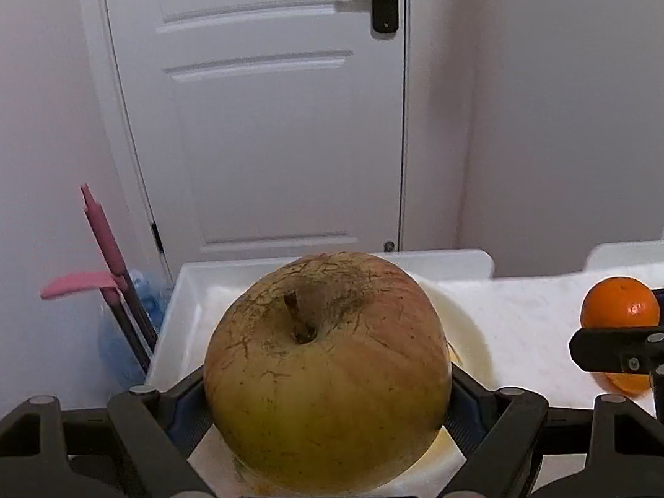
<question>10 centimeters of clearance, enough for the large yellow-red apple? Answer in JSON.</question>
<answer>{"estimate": true}</answer>
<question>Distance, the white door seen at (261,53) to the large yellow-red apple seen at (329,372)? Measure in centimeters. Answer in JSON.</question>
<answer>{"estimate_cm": 112.6}</answer>
